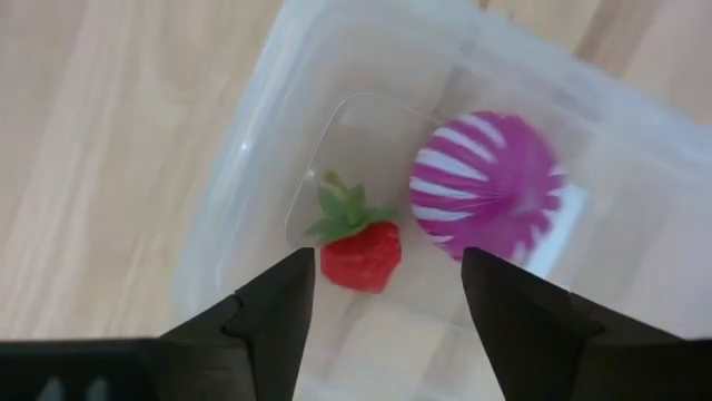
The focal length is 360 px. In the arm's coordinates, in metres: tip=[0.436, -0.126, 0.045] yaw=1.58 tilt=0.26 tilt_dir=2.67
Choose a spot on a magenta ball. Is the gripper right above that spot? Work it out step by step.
Magenta ball: at (487, 172)
Spot straight below the gripper: (375, 244)
Gap right in the picture ~ 0.039 m
Gap up in the picture ~ 0.028 m
Picture right, in the arm's axes = (cos(yaw), sin(yaw)) = (cos(1.58), sin(1.58)) = (-0.009, 1.000)
Picture up, in the arm's axes = (-sin(yaw), cos(yaw)) = (-1.000, -0.009)
Move = gap right * picture right + gap up * picture up = 0.039 * (-0.009, 1.000) + 0.028 * (-1.000, -0.009) = (-0.028, 0.039) m
Goal = tip + move = (0.436, -0.126) + (-0.028, 0.039) = (0.408, -0.087) m
Length of the move = sqrt((-0.028)**2 + 0.039**2) = 0.048 m
Lined up (within 0.02 m)? 0.048 >= 0.02, so no
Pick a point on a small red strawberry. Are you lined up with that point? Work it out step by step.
Small red strawberry: at (354, 230)
Spot straight below the gripper: (375, 244)
Gap right in the picture ~ -0.008 m
Gap up in the picture ~ 0.005 m
Picture right, in the arm's axes = (cos(yaw), sin(yaw)) = (cos(1.58), sin(1.58)) = (-0.009, 1.000)
Picture up, in the arm's axes = (-sin(yaw), cos(yaw)) = (-1.000, -0.009)
Move = gap right * picture right + gap up * picture up = -0.008 * (-0.009, 1.000) + 0.005 * (-1.000, -0.009) = (-0.005, -0.008) m
Goal = tip + move = (0.436, -0.126) + (-0.005, -0.008) = (0.431, -0.134) m
Length of the move = sqrt((-0.005)**2 + (-0.008)**2) = 0.009 m
Lined up (within 0.02 m)? 0.009 < 0.02, so yes
